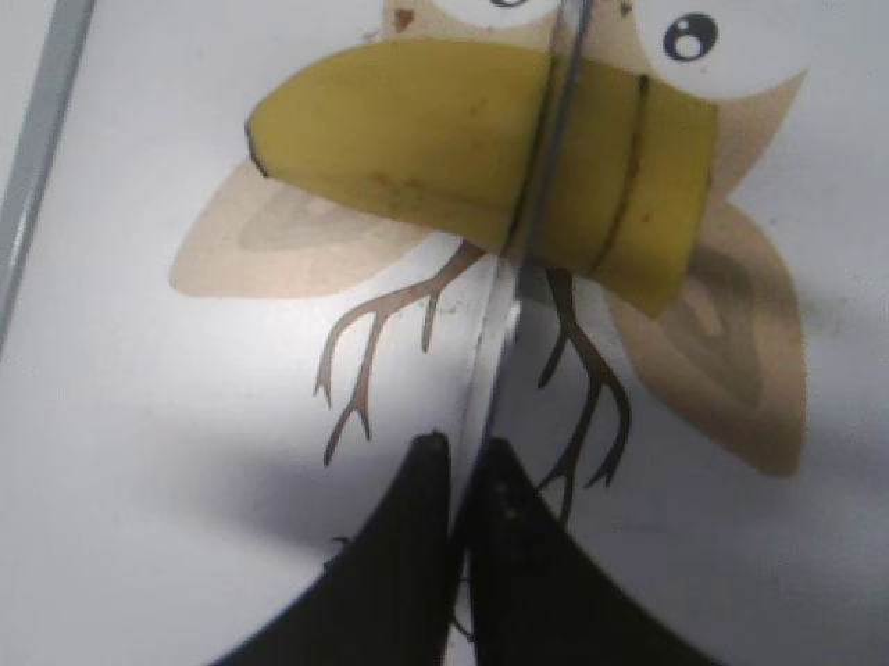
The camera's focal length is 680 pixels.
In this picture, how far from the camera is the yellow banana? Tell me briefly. Looks like 11.5cm.
